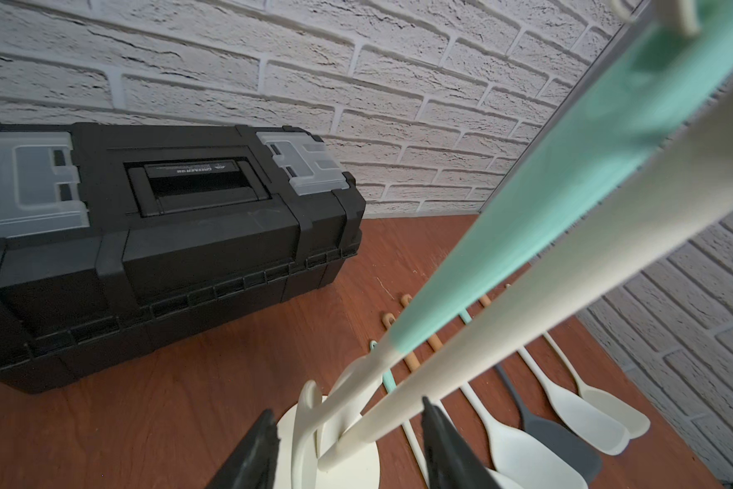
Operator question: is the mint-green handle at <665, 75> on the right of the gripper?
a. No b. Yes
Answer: b
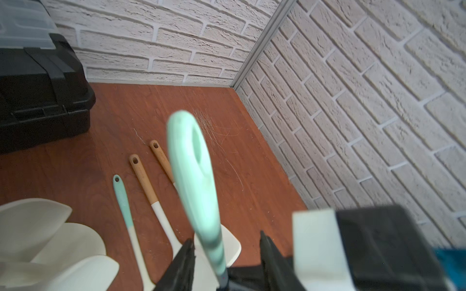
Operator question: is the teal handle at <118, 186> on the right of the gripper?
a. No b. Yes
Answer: a
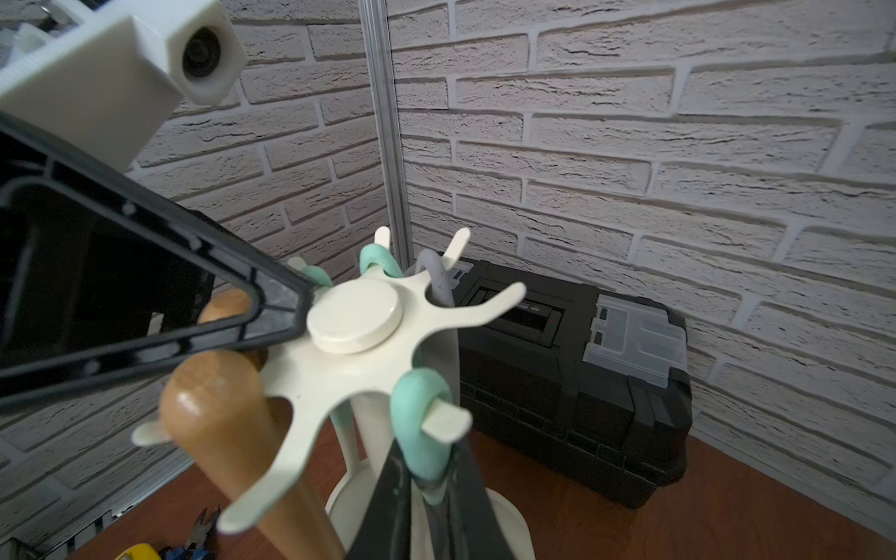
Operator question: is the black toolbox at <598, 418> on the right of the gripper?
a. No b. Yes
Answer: b
